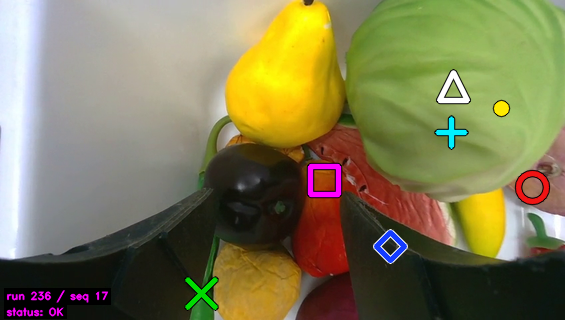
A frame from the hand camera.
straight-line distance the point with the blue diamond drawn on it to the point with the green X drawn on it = 14.6 cm
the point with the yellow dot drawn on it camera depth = 9.6 cm
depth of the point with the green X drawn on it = 18.2 cm
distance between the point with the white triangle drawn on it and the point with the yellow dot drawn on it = 1.7 cm
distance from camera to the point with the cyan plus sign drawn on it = 10.0 cm
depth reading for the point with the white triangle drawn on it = 9.7 cm
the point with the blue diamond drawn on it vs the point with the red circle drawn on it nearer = the point with the blue diamond drawn on it
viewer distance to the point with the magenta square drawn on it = 18.7 cm
